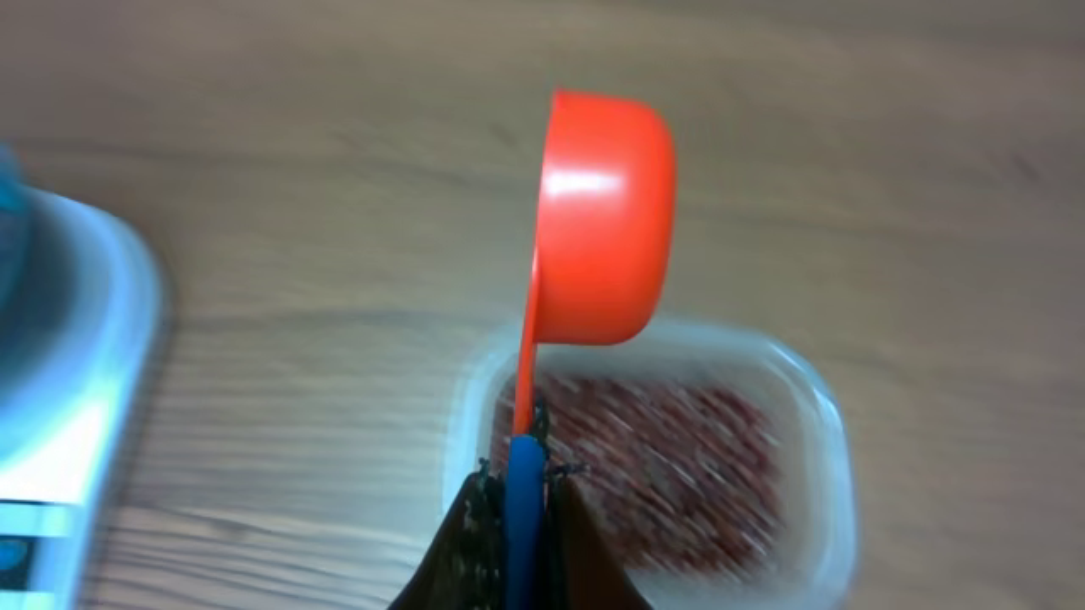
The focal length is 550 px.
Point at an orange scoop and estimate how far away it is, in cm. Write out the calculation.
Position in the image: (604, 221)
Edges: (532, 262), (662, 277)
Span in pixels = sqrt((662 - 532)**2 + (277 - 262)**2) = 131 px
Physical span ~ 2.9 cm
Distance from the camera = focal length * physical span / span in pixels = 550 * 2.9 / 131 = 12.2 cm
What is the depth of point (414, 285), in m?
0.322
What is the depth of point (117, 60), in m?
0.374
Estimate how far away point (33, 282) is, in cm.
23.5
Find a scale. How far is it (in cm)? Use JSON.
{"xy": [80, 312], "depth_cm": 26.8}
